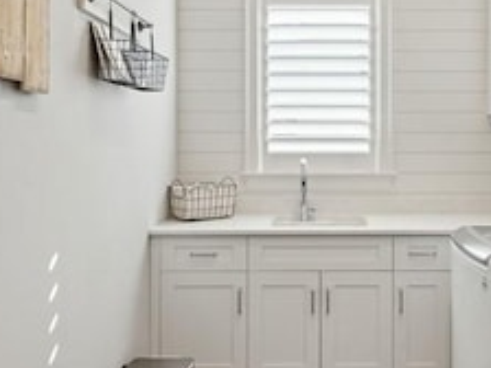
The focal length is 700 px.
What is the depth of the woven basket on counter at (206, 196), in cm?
375.7
